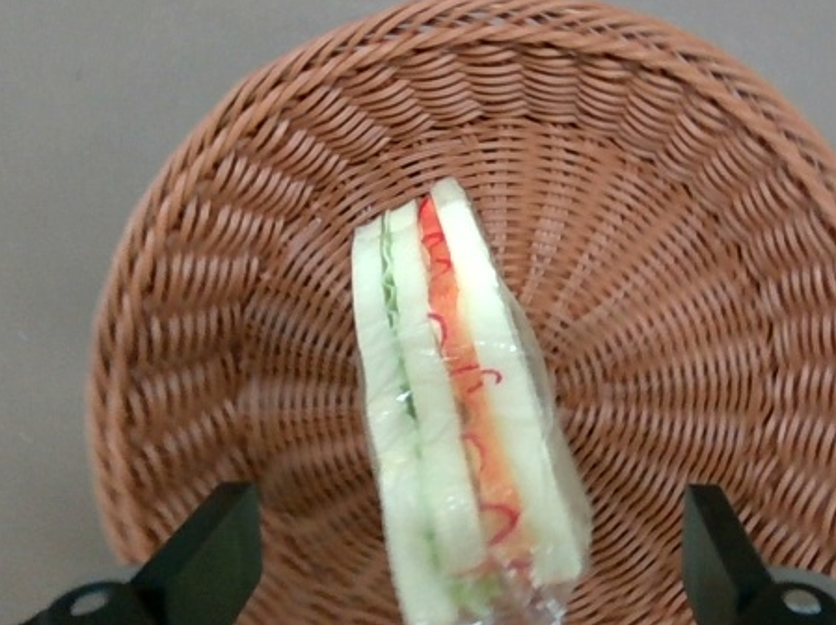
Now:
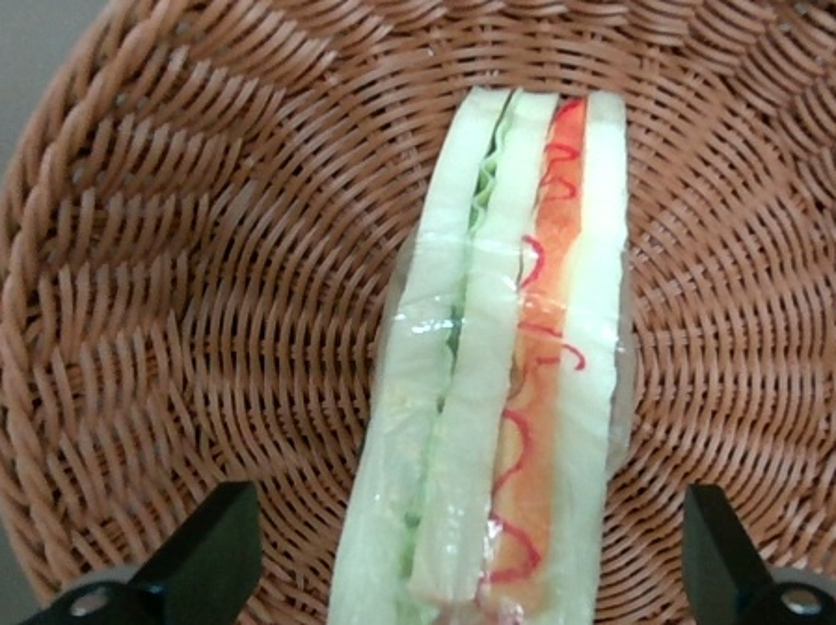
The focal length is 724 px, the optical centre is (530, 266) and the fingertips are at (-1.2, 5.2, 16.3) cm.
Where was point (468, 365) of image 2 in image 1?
[425, 419]
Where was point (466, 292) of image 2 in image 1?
[405, 371]
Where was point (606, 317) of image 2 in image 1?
[502, 337]
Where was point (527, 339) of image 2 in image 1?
[458, 381]
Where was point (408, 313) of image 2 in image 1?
[374, 407]
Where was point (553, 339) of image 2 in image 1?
[473, 371]
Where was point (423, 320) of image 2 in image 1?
[385, 407]
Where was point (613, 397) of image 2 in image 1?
[530, 388]
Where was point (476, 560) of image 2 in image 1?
[477, 537]
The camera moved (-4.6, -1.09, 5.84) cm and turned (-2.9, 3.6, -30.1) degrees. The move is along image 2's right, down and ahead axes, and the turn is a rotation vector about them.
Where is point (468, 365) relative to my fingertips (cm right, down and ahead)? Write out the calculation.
Same point in image 1: (425, 419)
Lens distortion: small
With the camera's turn undone = (425, 419) rotated by (2.9, -3.6, 30.1) degrees = (327, 299)
Disparity in x = 327 - 468 = -141 px
Pixels from centre = 327 - 530 = -203 px
Depth = (focal length * move right - pixels from centre * move ahead) / disparity = (724 * (-4.6) - (-203) * 5.84) / (-141) = (-3330.4 - (-1185.52)) / (-141) = -2144.88 / (-141) = 15.2 cm
Right of the camera = (x - centre x) * depth / focal length = (468 - 530) * 15.2 / 724 = -1.3 cm
Down from the camera = (y - centre y) * depth / focal length = (365 - 266) * 15.2 / 724 = 2.1 cm
Offset = (right, down, depth) - fingertips = (-1.3, 2.1, 15.2) - (-1.2, 5.2, 16.3) = (-0.1, -3.1, -1.1) cm
Between the fingers? no
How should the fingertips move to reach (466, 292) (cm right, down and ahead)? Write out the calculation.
Same point in image 1: (405, 371)
Lens distortion: small
With the camera's turn undone = (405, 371) rotated by (2.9, -3.6, 30.1) degrees = (333, 247)
Disparity in x = 333 - 466 = -133 px
Pixels from centre = 333 - 530 = -197 px
Depth = (focal length * move right - pixels from centre * move ahead) / disparity = (724 * (-4.6) - (-197) * 5.84) / (-133) = (-3330.4 - (-1150.48)) / (-133) = -2179.92 / (-133) = 16.4 cm
Right of the camera = (x - centre x) * depth / focal length = (466 - 530) * 16.4 / 724 = -1.4 cm
Down from the camera = (y - centre y) * depth / focal length = (292 - 266) * 16.4 / 724 = 0.6 cm
Offset = (right, down, depth) - fingertips = (-1.4, 0.6, 16.4) - (-1.2, 5.2, 16.3) = (-0.2, -4.6, 0.1) cm
Between the fingers? no
